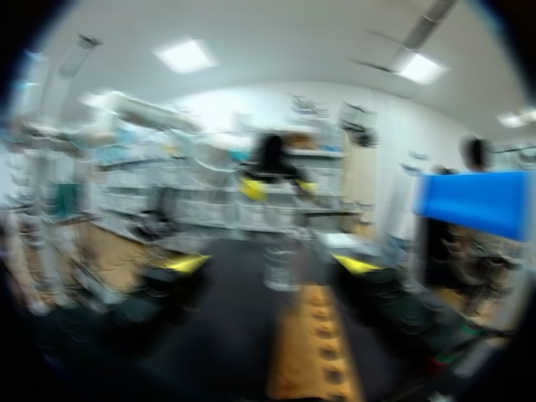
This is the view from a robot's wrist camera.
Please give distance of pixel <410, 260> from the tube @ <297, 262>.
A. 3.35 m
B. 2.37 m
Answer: B
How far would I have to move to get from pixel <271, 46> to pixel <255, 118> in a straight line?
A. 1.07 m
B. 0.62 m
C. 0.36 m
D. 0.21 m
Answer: A
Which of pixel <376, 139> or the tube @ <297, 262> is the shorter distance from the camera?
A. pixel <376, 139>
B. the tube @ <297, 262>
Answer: B
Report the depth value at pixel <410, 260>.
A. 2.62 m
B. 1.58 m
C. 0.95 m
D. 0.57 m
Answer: B
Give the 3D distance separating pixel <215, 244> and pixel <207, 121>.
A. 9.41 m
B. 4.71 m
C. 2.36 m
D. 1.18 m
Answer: C
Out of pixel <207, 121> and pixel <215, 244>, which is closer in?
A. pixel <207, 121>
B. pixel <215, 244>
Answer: B
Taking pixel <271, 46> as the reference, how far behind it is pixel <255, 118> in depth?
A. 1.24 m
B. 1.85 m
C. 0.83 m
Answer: C
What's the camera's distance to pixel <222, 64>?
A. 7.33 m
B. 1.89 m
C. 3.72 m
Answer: B
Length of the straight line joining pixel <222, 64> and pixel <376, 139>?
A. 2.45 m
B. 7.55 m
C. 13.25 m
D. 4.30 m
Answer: A
